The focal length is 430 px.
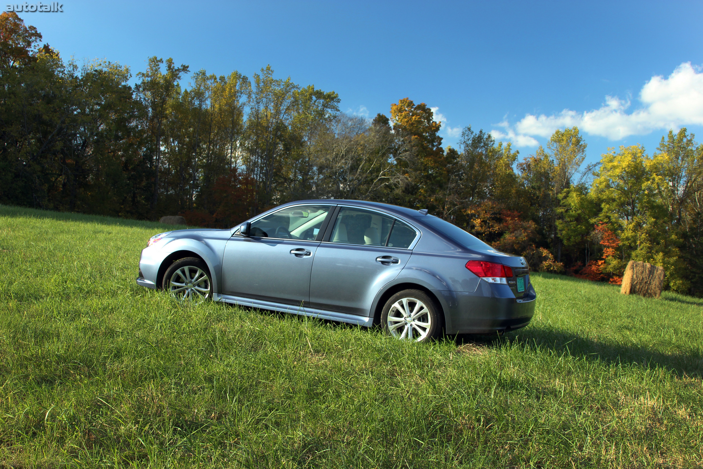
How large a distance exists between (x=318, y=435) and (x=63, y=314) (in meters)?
3.53

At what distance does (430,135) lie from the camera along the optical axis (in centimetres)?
4303

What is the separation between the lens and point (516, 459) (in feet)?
8.36

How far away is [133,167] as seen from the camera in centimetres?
4172

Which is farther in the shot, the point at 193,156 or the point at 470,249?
the point at 193,156

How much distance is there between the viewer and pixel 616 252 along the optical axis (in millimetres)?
38625

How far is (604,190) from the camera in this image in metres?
40.5

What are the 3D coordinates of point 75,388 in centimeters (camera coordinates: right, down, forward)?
(-192, 107, 299)

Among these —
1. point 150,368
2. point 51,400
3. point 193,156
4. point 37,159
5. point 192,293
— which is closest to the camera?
point 51,400

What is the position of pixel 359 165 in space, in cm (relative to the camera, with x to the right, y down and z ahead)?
(71, -597, 3700)

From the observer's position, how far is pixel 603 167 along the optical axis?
4053 centimetres

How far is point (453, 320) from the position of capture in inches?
170

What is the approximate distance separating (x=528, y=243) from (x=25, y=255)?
121ft

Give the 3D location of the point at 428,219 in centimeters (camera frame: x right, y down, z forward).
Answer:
(90, -17, 500)

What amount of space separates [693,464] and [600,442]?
542 millimetres

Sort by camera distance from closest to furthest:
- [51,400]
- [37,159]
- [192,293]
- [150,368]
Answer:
[51,400], [150,368], [192,293], [37,159]

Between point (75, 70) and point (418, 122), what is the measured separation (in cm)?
3167

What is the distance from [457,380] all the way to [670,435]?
1.47m

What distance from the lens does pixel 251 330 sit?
4.48 meters

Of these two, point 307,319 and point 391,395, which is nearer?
point 391,395

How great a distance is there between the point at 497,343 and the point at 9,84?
41.8 meters

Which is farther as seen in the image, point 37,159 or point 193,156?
point 193,156

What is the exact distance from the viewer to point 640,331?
24.8 ft
